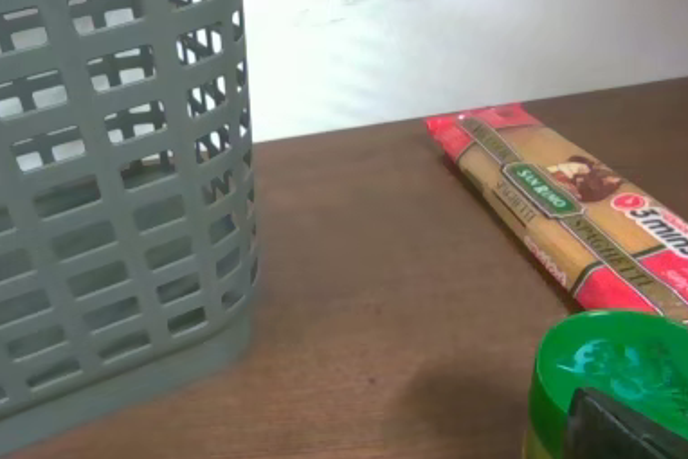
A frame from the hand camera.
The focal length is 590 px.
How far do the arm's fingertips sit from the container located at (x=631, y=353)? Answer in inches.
6.5 inches
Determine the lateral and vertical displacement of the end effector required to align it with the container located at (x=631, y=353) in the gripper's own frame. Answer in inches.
right by 5.0 inches; down by 2.3 inches
